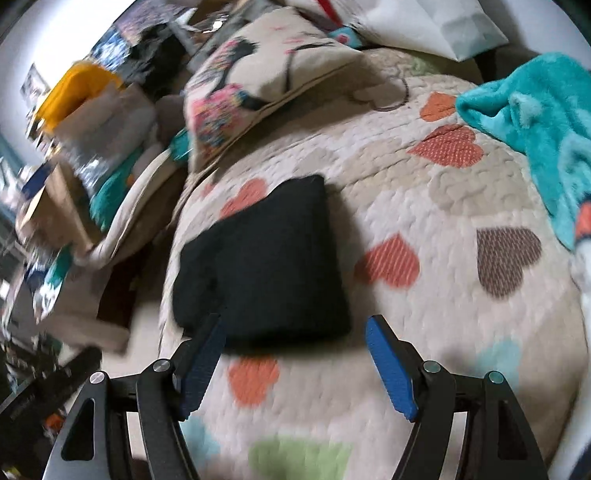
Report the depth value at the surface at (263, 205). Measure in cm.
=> It's 26.0cm away.
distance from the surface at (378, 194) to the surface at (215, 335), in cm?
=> roughly 23.7cm
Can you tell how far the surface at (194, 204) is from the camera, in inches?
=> 19.0in or so.
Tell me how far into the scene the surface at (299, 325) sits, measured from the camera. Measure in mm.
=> Maybe 162mm.
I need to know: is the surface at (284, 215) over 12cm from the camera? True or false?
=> True.
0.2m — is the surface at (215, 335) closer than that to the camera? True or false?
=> True.
